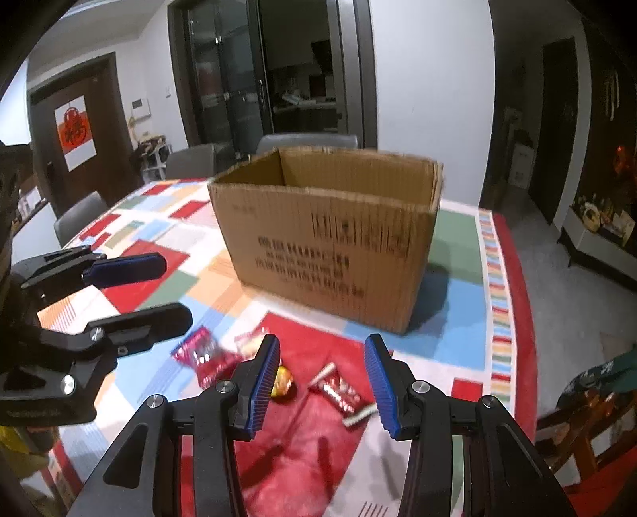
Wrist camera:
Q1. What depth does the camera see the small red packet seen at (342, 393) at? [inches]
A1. Its depth is about 7.8 in.

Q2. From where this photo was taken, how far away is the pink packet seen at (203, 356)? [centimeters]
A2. I'd say 23.0 cm.

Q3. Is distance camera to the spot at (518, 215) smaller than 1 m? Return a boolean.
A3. False

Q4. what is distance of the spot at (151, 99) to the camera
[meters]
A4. That's 1.415 m.

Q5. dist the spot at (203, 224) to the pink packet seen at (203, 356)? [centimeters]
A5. Straight line: 35.6 cm.

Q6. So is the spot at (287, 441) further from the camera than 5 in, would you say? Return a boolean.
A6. True

